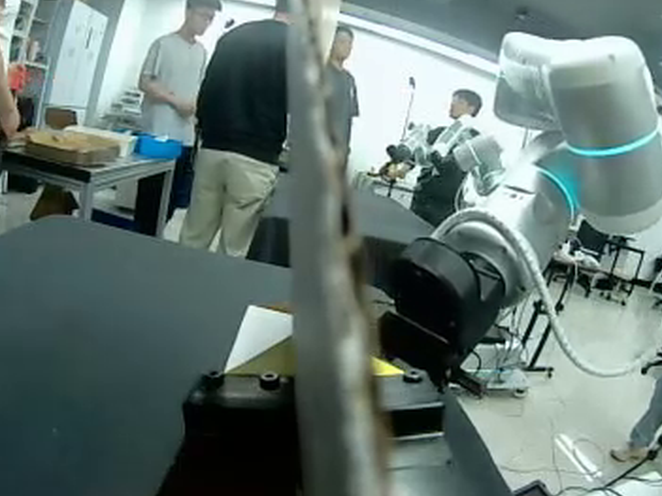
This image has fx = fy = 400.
In terms of depth, which comes first from the camera: the spot at (x=481, y=151) or the spot at (x=155, y=474)?
Answer: spot at (x=155, y=474)
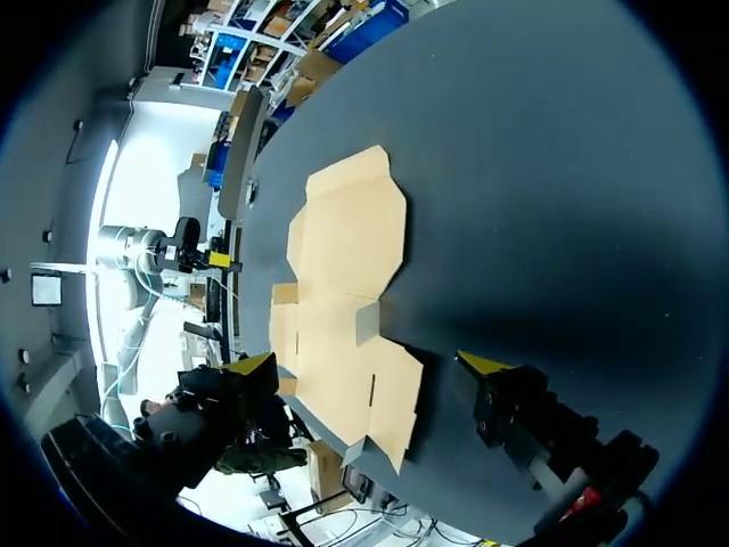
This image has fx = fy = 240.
In terms of depth, which comes first from the camera: the spot at (x=399, y=91) or the spot at (x=488, y=296)?
Answer: spot at (x=488, y=296)
